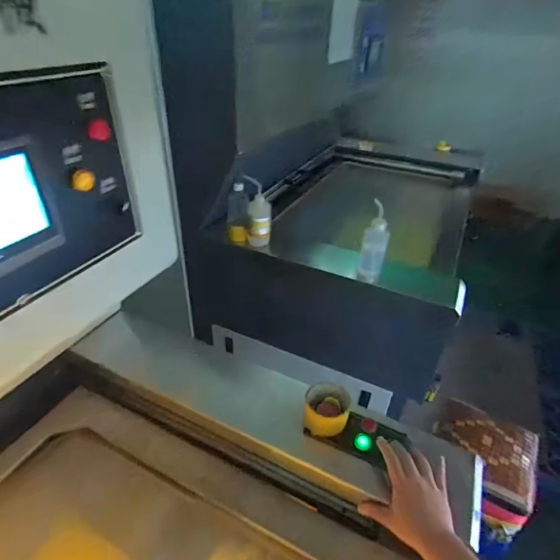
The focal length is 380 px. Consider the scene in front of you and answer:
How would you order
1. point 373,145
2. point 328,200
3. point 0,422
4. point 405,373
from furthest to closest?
point 373,145, point 328,200, point 405,373, point 0,422

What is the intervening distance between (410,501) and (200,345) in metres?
1.13

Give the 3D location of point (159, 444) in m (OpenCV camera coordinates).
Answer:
(-0.326, 0.447, 1.009)

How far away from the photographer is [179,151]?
45.83 inches

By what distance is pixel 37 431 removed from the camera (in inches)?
32.23

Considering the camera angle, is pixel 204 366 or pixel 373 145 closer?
pixel 204 366

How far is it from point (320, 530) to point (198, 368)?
3.215 ft

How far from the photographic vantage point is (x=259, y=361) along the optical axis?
58.34 inches

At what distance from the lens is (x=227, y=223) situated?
1278 mm

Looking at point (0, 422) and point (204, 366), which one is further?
point (204, 366)

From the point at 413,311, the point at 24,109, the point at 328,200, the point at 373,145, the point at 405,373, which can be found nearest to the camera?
the point at 24,109

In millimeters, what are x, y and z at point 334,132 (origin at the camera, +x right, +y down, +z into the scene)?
(295, -805, 2105)

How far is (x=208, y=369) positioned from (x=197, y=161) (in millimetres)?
831

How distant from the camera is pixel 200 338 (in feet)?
5.08

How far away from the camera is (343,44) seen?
1.66 m

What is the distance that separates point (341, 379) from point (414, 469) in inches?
30.42

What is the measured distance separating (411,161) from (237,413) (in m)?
1.83

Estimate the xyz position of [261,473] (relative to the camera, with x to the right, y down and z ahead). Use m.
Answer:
(-0.038, 0.390, 0.750)

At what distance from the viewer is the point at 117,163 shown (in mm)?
558

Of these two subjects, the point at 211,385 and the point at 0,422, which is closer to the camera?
the point at 0,422

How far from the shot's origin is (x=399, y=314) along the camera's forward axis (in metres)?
1.27

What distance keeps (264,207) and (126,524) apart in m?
0.95

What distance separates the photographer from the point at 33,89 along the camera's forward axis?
1.417ft
